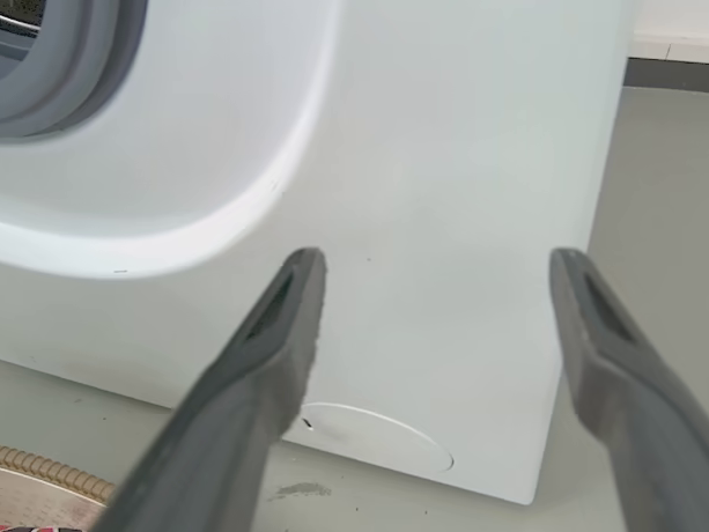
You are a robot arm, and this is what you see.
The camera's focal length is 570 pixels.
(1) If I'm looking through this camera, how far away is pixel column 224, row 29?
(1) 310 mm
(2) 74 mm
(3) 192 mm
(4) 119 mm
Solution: 3
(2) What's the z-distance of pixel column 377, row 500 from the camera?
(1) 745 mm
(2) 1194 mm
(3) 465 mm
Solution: 3
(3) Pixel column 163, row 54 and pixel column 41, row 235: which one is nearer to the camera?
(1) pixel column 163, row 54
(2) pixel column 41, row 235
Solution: 1
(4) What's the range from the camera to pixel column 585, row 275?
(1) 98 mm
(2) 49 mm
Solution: 1
